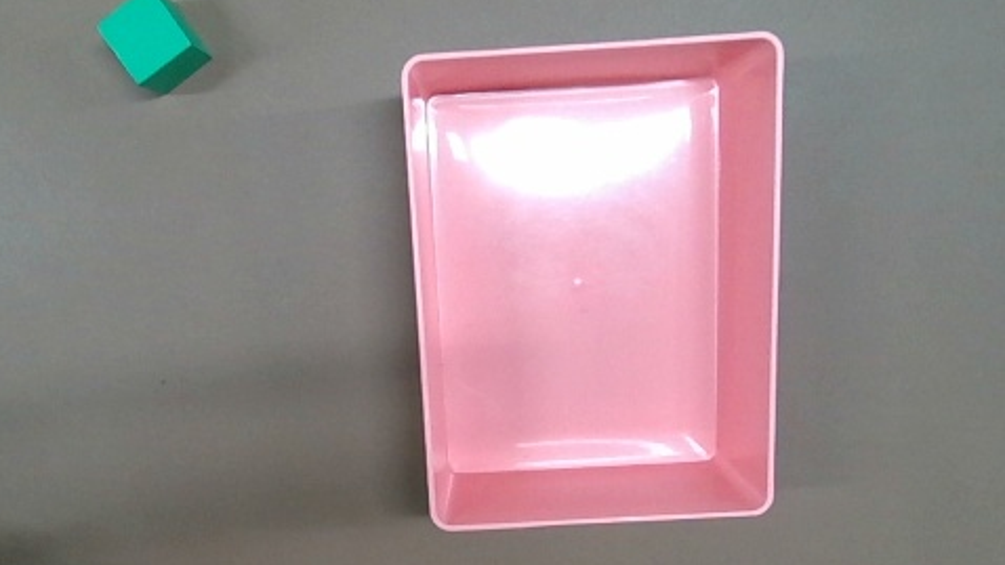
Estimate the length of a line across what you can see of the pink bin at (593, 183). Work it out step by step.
True size ≈ 32.3 cm
Edge pixels: (590, 44), (621, 519)
Apparent size = sqrt((621 - 590)^2 + (519 - 44)^2) = 476 px
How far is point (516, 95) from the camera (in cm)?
60.8
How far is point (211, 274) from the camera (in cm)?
64.5
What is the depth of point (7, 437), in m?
0.679
